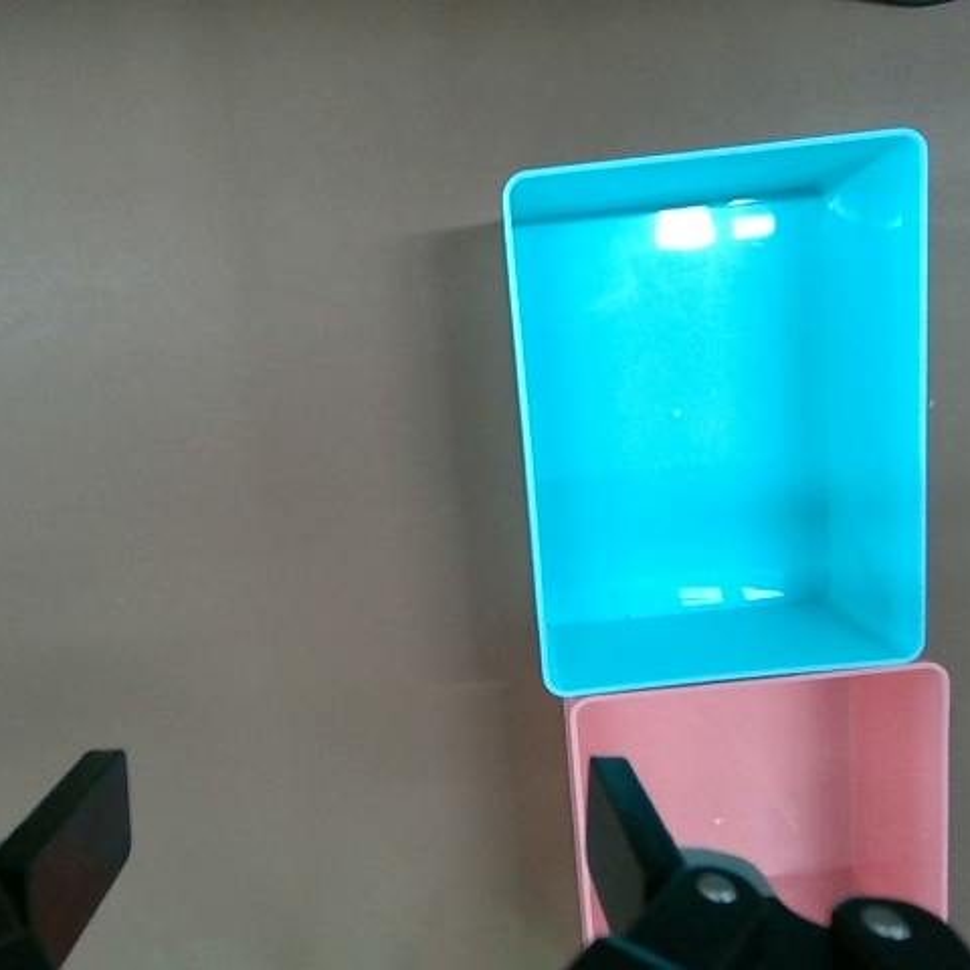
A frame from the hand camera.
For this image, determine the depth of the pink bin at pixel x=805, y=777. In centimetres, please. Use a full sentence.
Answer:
The camera sees the pink bin at pixel x=805, y=777 at a depth of 61.3cm.
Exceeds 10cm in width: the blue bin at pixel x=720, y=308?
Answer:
Yes.
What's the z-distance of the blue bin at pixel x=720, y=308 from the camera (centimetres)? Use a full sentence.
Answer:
The distance between the lens and the blue bin at pixel x=720, y=308 is 55.5cm.
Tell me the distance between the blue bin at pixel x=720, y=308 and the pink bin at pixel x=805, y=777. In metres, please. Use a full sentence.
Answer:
In the real scene, the blue bin at pixel x=720, y=308 and the pink bin at pixel x=805, y=777 are separated by 0.372m, point to point.
